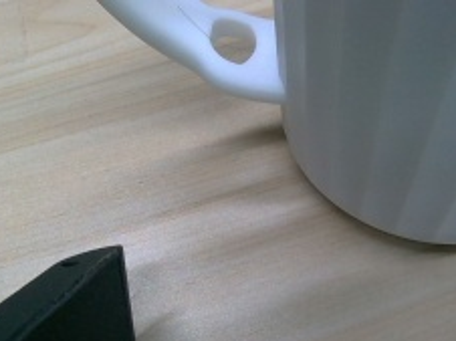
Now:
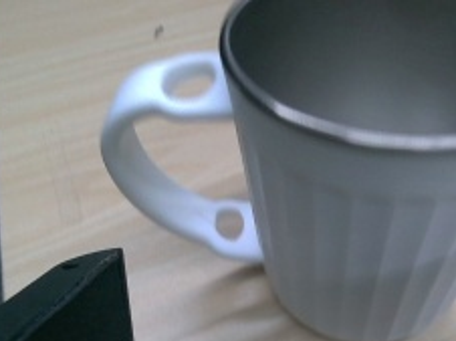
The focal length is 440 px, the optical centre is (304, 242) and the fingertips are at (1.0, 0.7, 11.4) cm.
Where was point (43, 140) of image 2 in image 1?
out of view
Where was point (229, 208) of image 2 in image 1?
[234, 20]
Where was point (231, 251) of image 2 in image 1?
[234, 79]
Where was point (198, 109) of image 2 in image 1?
out of view
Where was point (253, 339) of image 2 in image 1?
[260, 229]
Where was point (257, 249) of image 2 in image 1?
[275, 82]
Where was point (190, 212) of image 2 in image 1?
[172, 11]
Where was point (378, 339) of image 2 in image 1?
out of view
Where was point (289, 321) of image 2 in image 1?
[319, 206]
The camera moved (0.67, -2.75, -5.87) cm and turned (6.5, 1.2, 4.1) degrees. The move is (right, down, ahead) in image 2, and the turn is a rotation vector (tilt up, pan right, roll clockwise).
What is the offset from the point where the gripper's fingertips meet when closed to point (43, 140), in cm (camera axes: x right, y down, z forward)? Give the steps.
Same point in image 1: out of view, so can't triangulate
Depth by eye ≈ 23.9 cm
Right of the camera ≈ -14.4 cm
Down from the camera ≈ -5.6 cm
Offset = (right, down, depth) - fingertips = (-14.4, -5.6, 23.9) - (1.0, 0.7, 11.4) = (-15.4, -6.3, 12.5) cm
Between the fingers? no
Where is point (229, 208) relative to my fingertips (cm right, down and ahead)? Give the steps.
Same point in image 1: (234, 20)
Lens distortion: small
With the camera's turn undone = (234, 20) rotated by (-6.5, -1.2, -4.1) degrees = (215, 84)
Disparity in y = 84 - 208 = -124 px
Pixels from centre = 84 - 242 = -158 px
Depth = (focal length · move down - pixels from centre · move ahead) / disparity = (440 · (-2.75) - (-158) · (-5.87)) / (-124) = (-1210 - 927.46) / (-124) = -2137.46 / (-124) = 17.2 cm
Right of the camera = (x - centre x) · depth / focal length = (229 - 304) · 17.2 / 440 = -2.9 cm
Down from the camera = (y - centre y) · depth / focal length = (208 - 242) · 17.2 / 440 = -1.3 cm
Offset = (right, down, depth) - fingertips = (-2.9, -1.3, 17.2) - (1.0, 0.7, 11.4) = (-3.9, -2.0, 5.8) cm
Between the fingers? no
